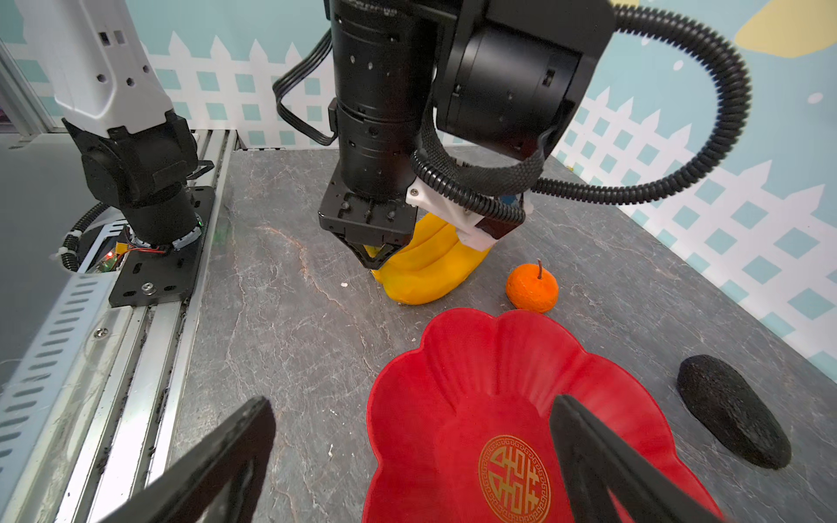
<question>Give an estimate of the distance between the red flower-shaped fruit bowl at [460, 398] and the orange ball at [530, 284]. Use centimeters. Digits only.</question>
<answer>15.3</answer>
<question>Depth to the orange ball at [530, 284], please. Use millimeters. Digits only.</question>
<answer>353</answer>
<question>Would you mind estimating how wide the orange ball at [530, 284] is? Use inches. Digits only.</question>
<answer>2.3</answer>
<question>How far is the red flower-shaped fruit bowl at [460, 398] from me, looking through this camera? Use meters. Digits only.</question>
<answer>0.284</answer>
